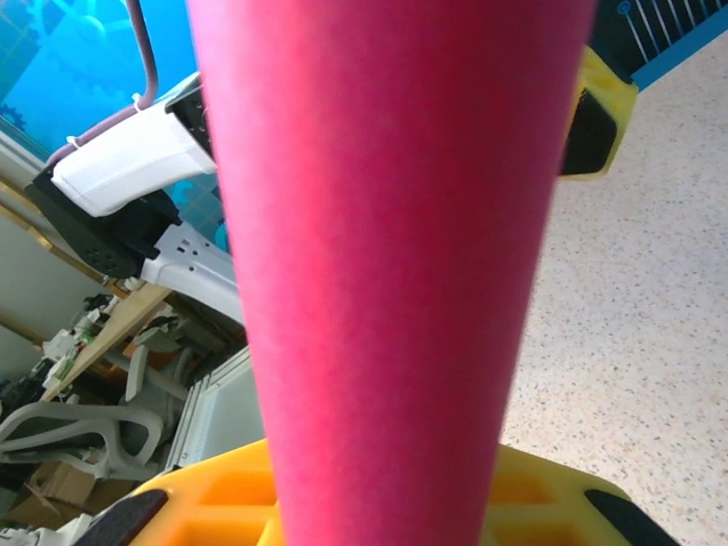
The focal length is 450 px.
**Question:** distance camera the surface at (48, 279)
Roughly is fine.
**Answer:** about 2.30 meters

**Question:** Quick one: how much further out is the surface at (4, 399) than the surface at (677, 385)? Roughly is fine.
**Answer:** about 1.87 meters

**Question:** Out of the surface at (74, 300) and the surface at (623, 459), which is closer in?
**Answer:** the surface at (623, 459)

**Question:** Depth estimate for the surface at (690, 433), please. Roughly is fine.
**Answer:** about 0.34 meters

